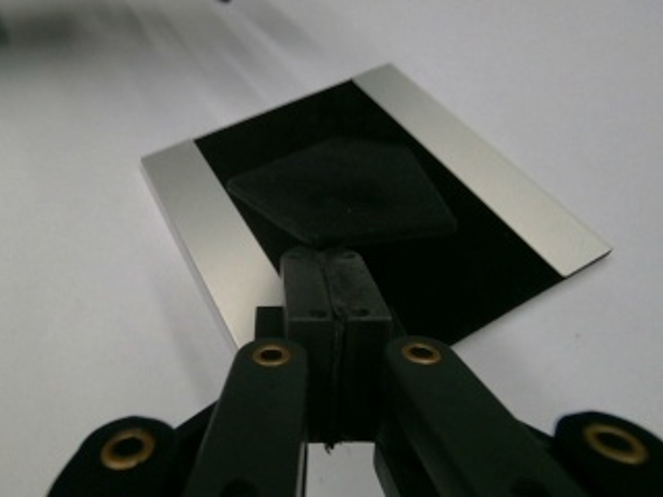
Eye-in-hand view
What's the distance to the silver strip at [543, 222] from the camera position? About 20.4 cm from the camera.
